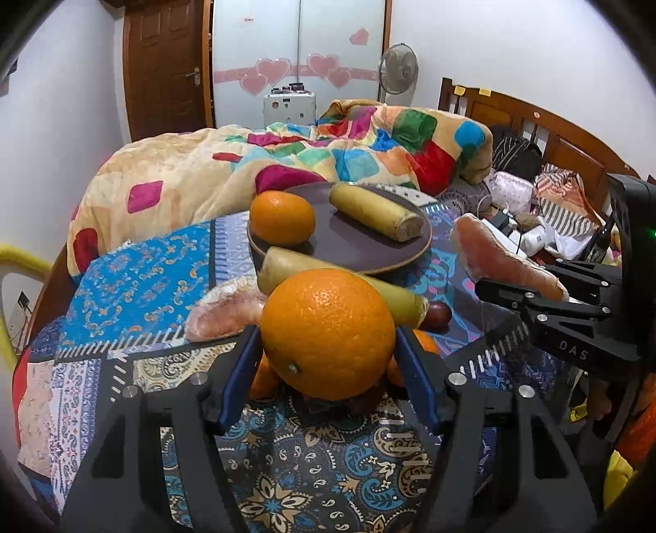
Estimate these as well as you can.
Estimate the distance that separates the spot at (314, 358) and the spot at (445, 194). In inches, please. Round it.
27 inches
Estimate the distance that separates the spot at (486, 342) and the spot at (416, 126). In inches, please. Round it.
27 inches
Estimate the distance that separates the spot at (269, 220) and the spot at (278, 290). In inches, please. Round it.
5 inches
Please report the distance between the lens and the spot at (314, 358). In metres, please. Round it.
0.09 metres
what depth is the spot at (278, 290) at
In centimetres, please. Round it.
11 centimetres
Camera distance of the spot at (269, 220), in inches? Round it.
8 inches
